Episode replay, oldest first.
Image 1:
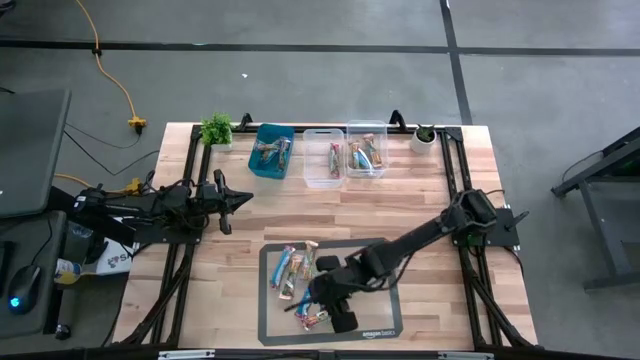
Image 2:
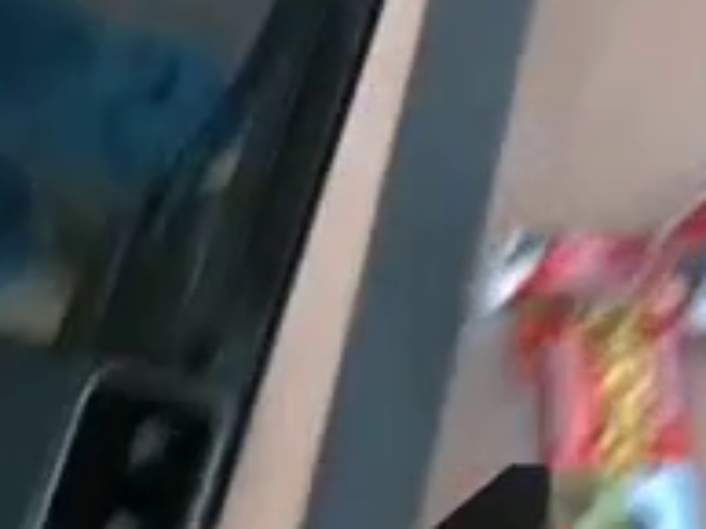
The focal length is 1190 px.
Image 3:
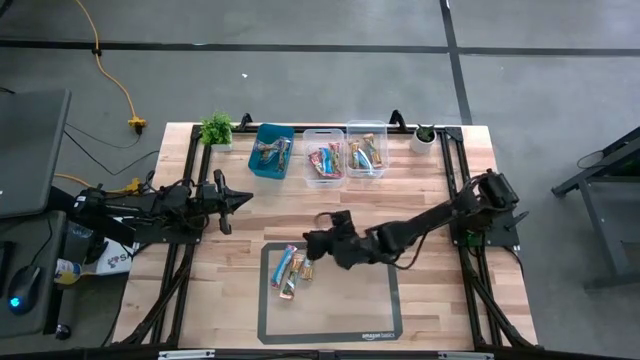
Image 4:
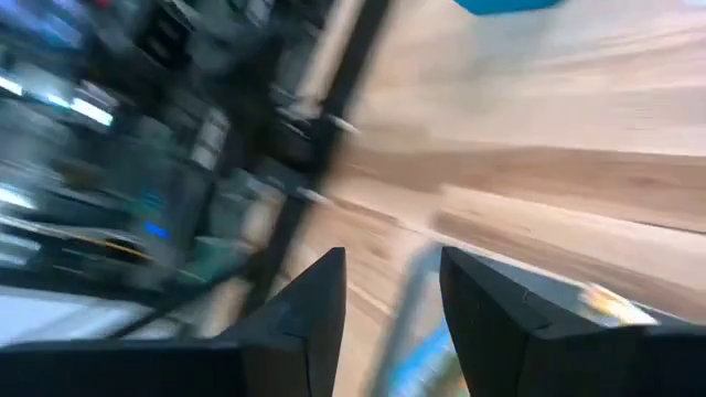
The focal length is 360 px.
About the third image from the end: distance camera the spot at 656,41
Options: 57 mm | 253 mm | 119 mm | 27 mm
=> 253 mm
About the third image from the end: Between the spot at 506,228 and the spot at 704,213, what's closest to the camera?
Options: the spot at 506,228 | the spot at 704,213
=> the spot at 704,213
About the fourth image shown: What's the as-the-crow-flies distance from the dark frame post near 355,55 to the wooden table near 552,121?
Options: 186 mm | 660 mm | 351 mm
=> 351 mm
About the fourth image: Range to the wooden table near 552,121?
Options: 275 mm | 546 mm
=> 275 mm
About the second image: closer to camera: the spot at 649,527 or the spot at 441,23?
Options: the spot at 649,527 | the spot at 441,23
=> the spot at 649,527
